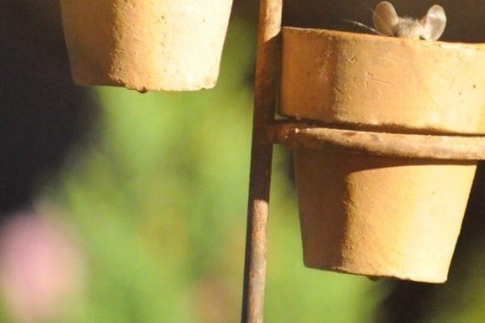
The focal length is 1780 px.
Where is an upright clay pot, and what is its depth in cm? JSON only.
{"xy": [377, 185], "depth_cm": 72.8}
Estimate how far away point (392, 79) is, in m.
0.709
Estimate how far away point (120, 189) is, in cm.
94.1
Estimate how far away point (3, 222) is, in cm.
105.0
